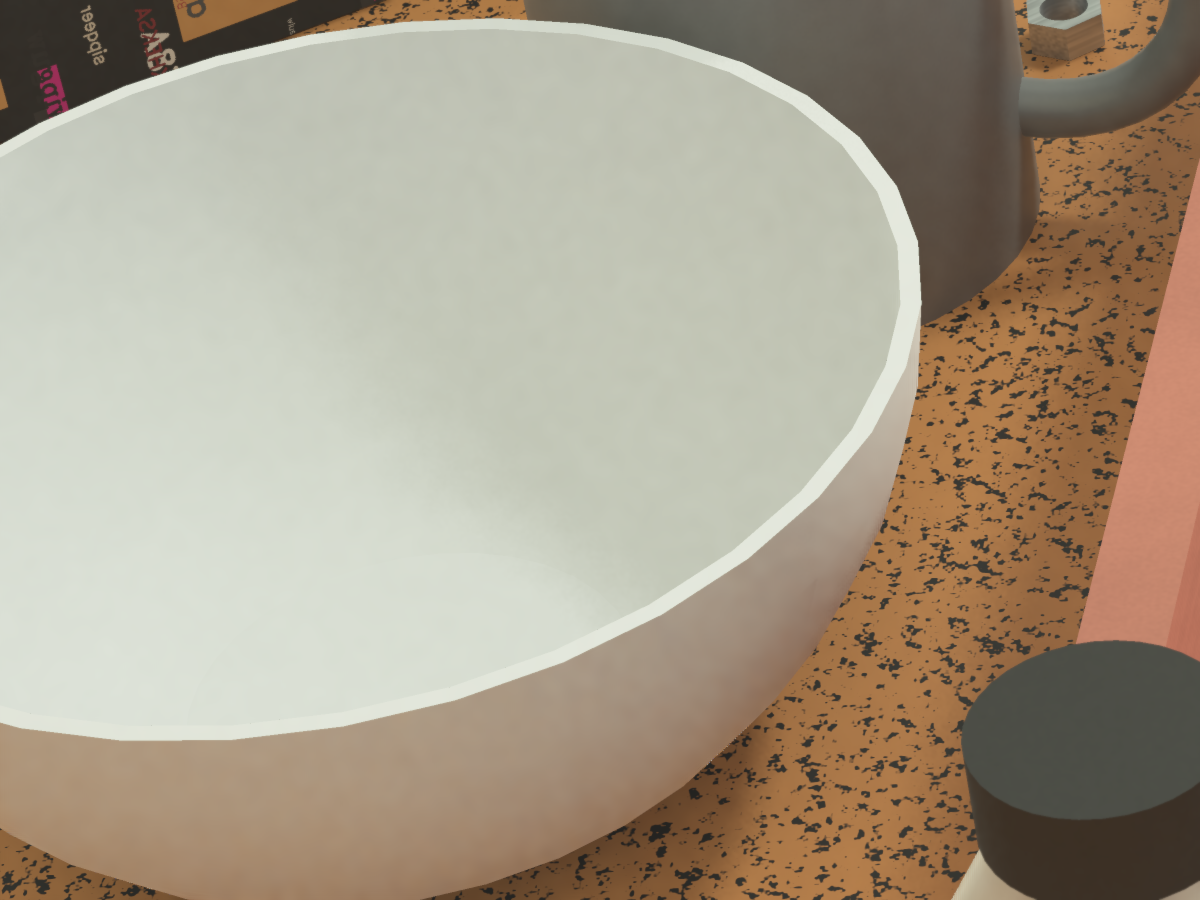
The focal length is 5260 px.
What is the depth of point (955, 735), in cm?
78.1
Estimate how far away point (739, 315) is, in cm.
81.6
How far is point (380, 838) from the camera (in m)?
0.714
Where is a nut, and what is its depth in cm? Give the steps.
Pixel: (1065, 27)
Edge pixels: (1029, 30), (1103, 30)
Apparent span = 1103 - 1029 = 74 px
Actual span ≈ 1.3 cm
Depth = focal length * actual span / apparent span = 5260 * 1.3 / 74 = 92.4 cm
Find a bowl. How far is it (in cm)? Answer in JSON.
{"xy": [426, 447], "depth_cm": 84.1}
